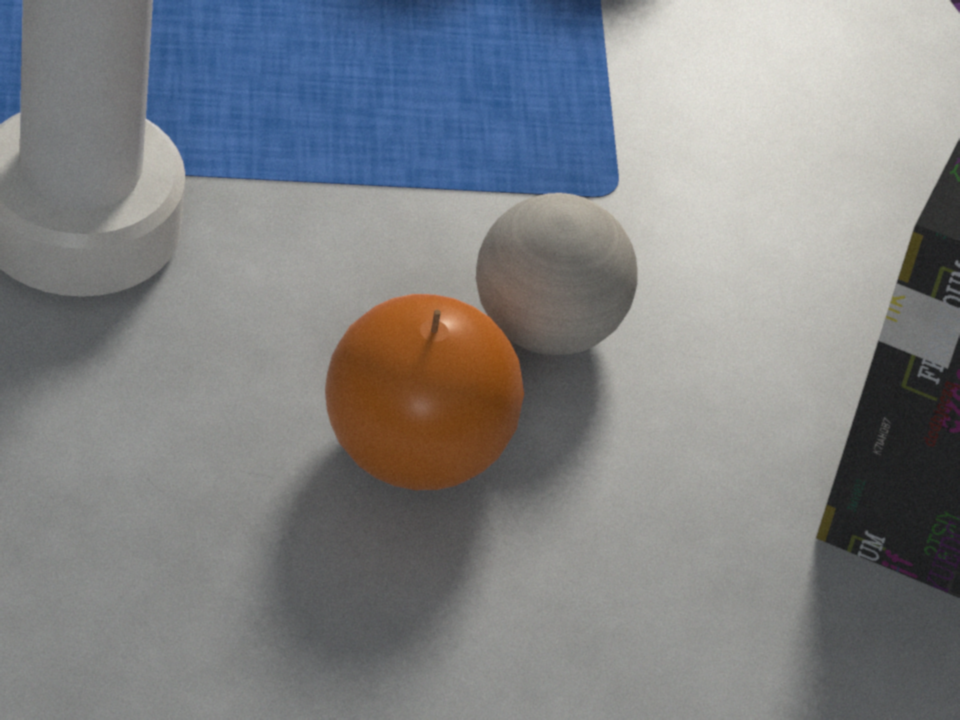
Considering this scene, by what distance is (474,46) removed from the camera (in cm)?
138.8

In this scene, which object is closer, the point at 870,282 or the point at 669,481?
the point at 669,481

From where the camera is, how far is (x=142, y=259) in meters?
1.258

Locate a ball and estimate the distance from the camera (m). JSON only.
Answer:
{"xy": [556, 274], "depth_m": 1.229}

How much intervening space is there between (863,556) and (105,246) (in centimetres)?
31.3

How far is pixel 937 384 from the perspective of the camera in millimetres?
1147

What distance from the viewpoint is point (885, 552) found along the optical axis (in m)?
1.217

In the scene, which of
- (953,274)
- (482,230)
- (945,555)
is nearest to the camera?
(953,274)

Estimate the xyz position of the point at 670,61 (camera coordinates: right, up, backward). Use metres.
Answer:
(0.082, 0.129, -1.398)

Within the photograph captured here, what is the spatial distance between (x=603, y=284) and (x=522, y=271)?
31 millimetres

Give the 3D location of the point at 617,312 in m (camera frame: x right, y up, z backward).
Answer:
(0.053, 0.018, -1.245)

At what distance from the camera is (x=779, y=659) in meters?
1.188

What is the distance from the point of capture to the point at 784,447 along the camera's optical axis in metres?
1.257

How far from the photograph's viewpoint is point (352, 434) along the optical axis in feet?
3.895

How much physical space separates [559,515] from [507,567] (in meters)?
0.033

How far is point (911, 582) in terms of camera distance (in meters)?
1.220

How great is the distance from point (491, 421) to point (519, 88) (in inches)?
9.29

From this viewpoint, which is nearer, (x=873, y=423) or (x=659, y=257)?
(x=873, y=423)
